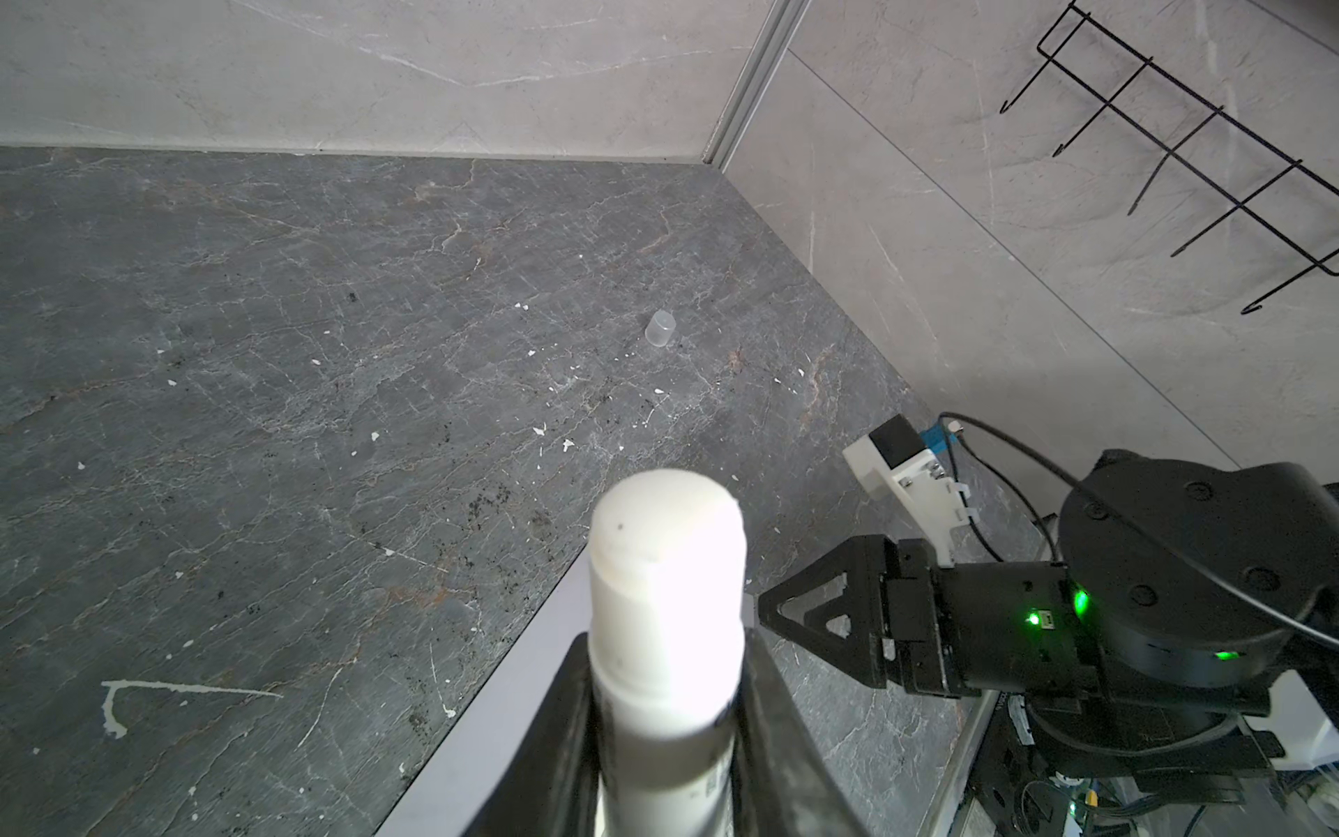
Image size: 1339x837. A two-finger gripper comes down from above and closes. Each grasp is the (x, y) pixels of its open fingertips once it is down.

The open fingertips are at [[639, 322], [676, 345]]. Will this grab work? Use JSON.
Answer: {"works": true}

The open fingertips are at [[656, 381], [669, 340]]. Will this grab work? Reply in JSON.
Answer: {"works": false, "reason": "finger_hits_object"}

